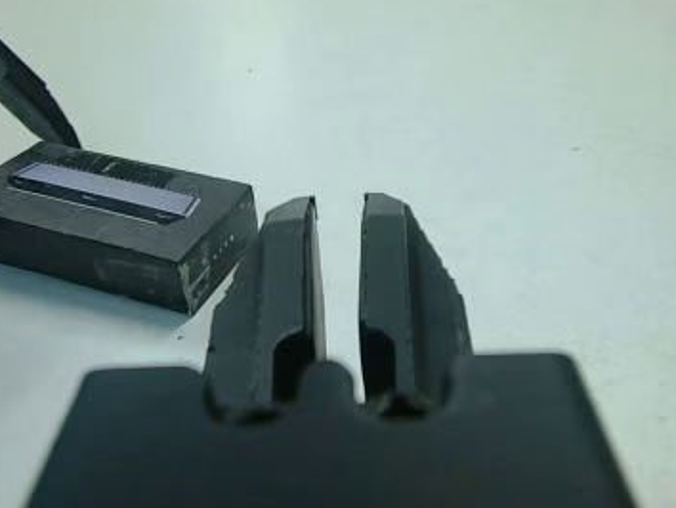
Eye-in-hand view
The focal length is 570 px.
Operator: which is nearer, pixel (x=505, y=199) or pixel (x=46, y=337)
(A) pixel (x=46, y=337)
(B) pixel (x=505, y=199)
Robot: A
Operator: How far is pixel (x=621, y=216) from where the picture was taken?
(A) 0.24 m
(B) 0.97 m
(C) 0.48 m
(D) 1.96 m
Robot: A
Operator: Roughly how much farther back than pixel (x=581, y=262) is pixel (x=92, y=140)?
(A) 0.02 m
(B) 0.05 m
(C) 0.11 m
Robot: C
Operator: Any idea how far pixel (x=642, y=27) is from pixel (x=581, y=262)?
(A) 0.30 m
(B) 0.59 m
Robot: A
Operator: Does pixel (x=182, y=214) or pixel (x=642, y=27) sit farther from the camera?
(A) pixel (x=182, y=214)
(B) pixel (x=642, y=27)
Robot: B
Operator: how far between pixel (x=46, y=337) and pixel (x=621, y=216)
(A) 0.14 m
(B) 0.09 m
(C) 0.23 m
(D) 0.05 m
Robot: C
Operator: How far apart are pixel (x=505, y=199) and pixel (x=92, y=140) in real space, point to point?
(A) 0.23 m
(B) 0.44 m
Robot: A
